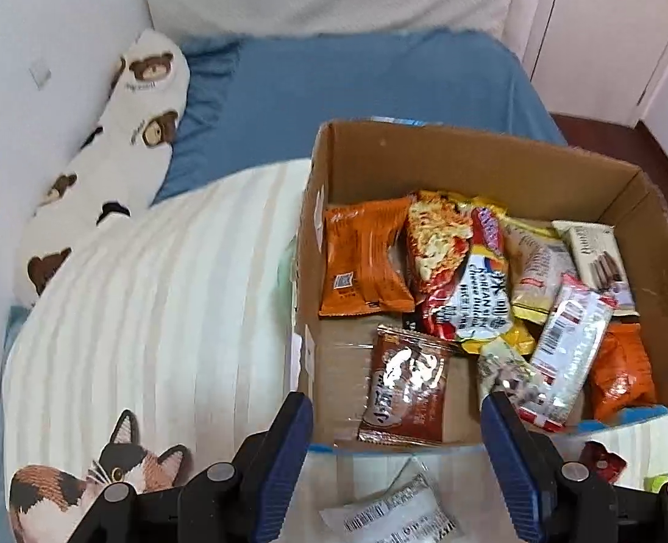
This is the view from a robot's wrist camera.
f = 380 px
please estimate depth for the spot at pixel <486, 15>
I need it in centimetres. Format: JSON
Answer: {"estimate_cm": 122.0}
Please report the distance between the lens and the spot at pixel <159, 422>. I need it in centimetres. Format: JSON
Answer: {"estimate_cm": 28.3}
From where this photo was taken, how far away is the spot at pixel <422, 92> in centimetres? Format: JSON
Answer: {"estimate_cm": 104.8}
Does the spot at pixel <255, 52> or the spot at pixel <314, 388> sit farther from the camera? Format: JSON
Answer: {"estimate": "spot at pixel <255, 52>"}
12 cm: is the spot at pixel <575, 348> farther than that from the camera? Format: JSON
Answer: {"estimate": true}
